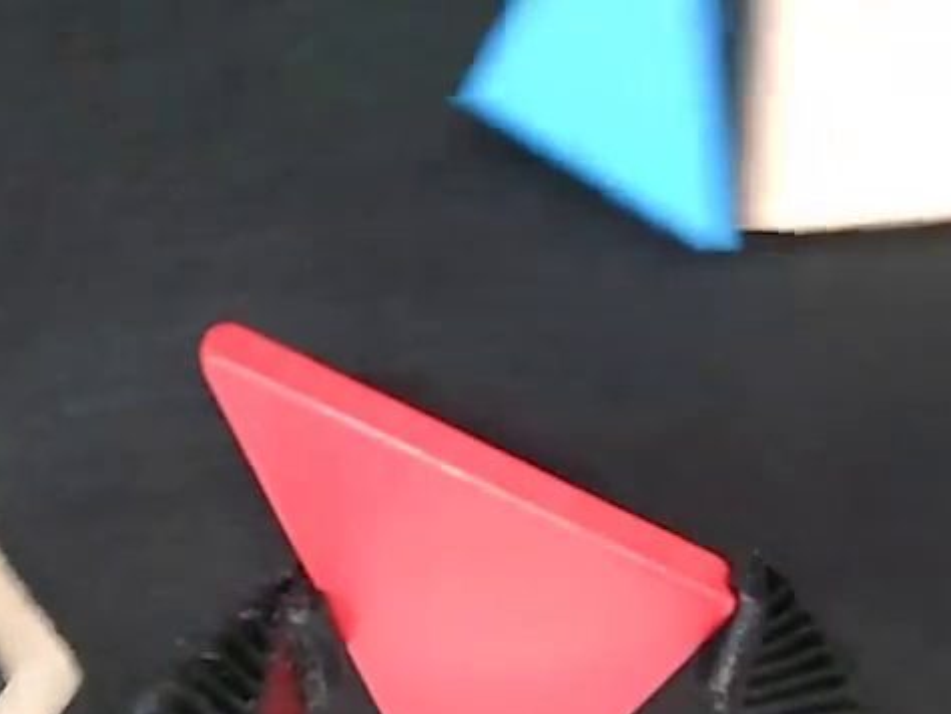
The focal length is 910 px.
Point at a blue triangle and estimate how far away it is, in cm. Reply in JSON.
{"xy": [608, 85], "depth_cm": 10.1}
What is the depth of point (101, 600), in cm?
14.9
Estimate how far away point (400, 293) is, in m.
0.120
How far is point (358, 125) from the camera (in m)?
0.110
